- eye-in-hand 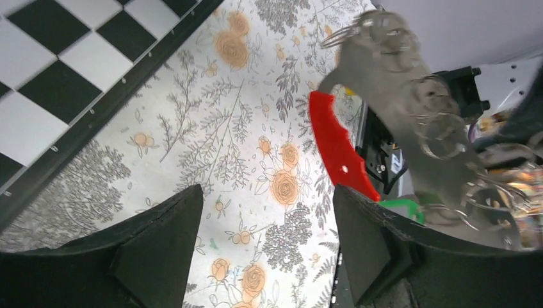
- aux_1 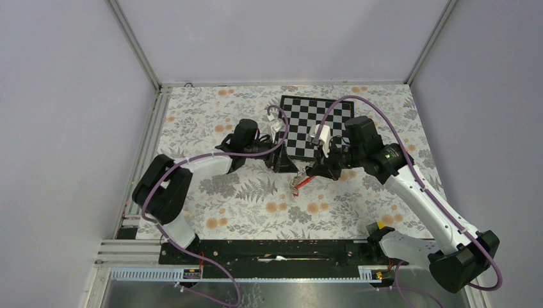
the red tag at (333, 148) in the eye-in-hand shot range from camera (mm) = 192
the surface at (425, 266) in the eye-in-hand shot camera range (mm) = 61
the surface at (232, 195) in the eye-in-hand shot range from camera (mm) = 279
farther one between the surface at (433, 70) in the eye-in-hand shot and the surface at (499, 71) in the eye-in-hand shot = surface at (433, 70) in the eye-in-hand shot
